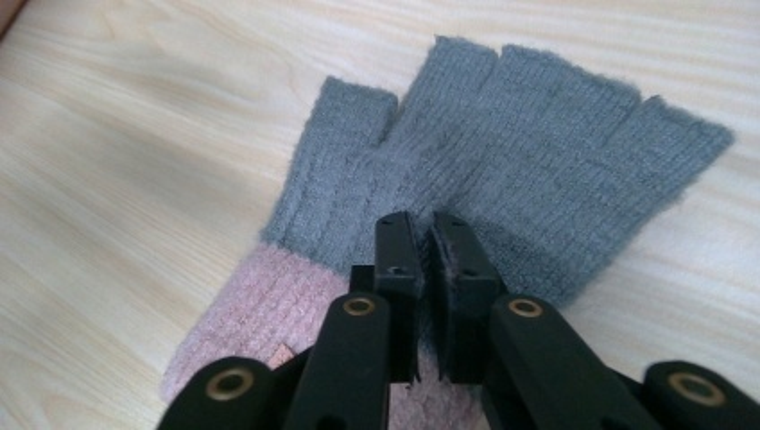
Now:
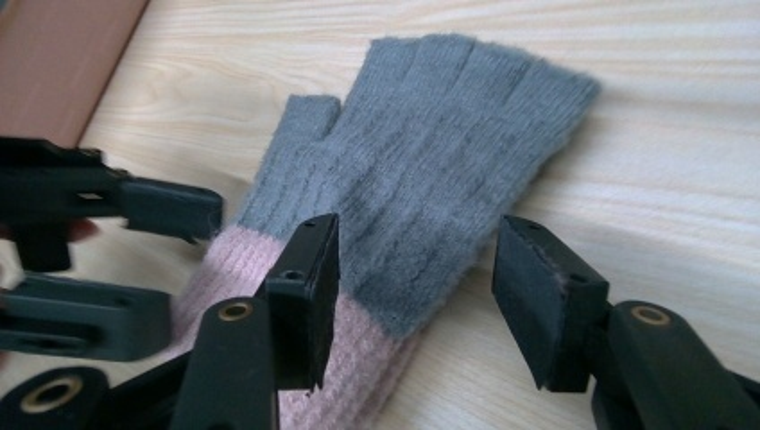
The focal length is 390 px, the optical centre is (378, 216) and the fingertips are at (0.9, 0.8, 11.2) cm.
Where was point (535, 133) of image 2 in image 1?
[642, 186]
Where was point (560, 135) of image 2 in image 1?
[675, 192]
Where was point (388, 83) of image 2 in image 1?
[459, 92]
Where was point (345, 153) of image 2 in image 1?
[417, 168]
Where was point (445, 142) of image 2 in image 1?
[530, 184]
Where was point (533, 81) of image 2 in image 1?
[643, 122]
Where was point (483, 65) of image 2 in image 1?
[581, 95]
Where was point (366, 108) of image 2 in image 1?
[434, 116]
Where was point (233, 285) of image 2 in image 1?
[281, 327]
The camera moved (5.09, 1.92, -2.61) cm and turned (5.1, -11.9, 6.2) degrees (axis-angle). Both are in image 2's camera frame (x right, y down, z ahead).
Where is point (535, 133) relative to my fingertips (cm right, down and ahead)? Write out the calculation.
In image 1: (642, 186)
Lens distortion: small
Without the rotation = (642, 186) rotated by (-5.1, 11.9, -6.2) degrees = (775, 180)
Disparity in x = 775 − 535 = 240 px
Pixels from centre = 775 − 378 = 397 px
Depth = (focal length × move right − pixels from centre × move ahead) ÷ disparity = (390 × 5.09 − 397 × (-2.61)) ÷ 240 = (1985.1 − (-1036.17)) ÷ 240 = 3021.27 ÷ 240 = 12.6 cm
Right of the camera = (x − centre x) × depth ÷ focal length = (535 − 378) × 12.6 ÷ 390 = 5.1 cm
Down from the camera = (y − centre y) × depth ÷ focal length = (133 − 216) × 12.6 ÷ 390 = -2.7 cm
Offset = (right, down, depth) − fingertips = (5.1, -2.7, 12.6) − (0.9, 0.8, 11.2) = (4.2, -3.5, 1.4) cm
Is that point where the fingertips would close? no
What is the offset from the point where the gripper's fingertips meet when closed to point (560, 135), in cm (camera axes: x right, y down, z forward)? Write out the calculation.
In image 1: (675, 192)
Lens distortion: small
Without the rotation = (675, 192) rotated by (-5.1, 11.9, -6.2) degrees = (823, 182)
Disparity in x = 823 − 560 = 263 px
Pixels from centre = 823 − 378 = 445 px
Depth = (focal length × move right − pixels from centre × move ahead) ÷ disparity = (390 × 5.09 − 445 × (-2.61)) ÷ 263 = (1985.1 − (-1161.45)) ÷ 263 = 3146.55 ÷ 263 = 12.0 cm
Right of the camera = (x − centre x) × depth ÷ focal length = (560 − 378) × 12.0 ÷ 390 = 5.6 cm
Down from the camera = (y − centre y) × depth ÷ focal length = (135 − 216) × 12.0 ÷ 390 = -2.5 cm
Offset = (right, down, depth) − fingertips = (5.6, -2.5, 12.0) − (0.9, 0.8, 11.2) = (4.7, -3.3, 0.8) cm
Is that point where the fingertips would close? no
